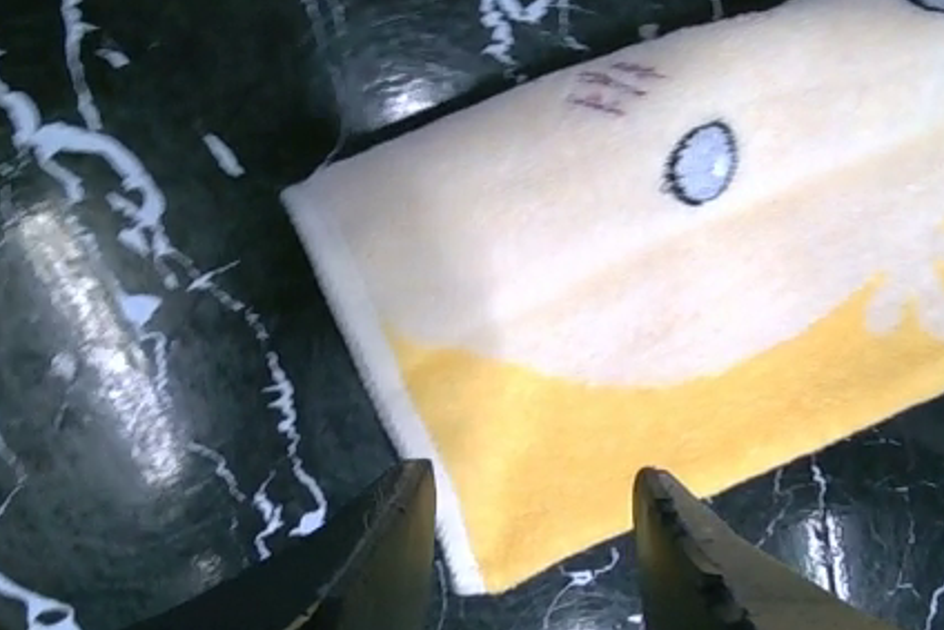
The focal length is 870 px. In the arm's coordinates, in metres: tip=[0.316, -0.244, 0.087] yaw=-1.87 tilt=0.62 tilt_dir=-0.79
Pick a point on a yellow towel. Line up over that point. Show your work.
Yellow towel: at (735, 239)
Where the gripper would land: (460, 388)
Gap right in the image ≈ 0.069 m
Gap up in the image ≈ 0.030 m
Image right, in the arm's axes = (cos(yaw), sin(yaw)) = (cos(-1.87), sin(-1.87)) = (-0.295, -0.956)
Image up, in the arm's axes = (-sin(yaw), cos(yaw)) = (0.956, -0.295)
Move = gap right × image right + gap up × image up = 0.069 × (-0.295, -0.956) + 0.030 × (0.956, -0.295) = (0.008, -0.075) m
New position = tip + move = (0.316, -0.244) + (0.008, -0.075) = (0.324, -0.319) m
Distance to move = √(0.008² + (-0.075)²) = 0.075 m
Already lined up (within 0.02 m)? 0.075 ≥ 0.02, so no
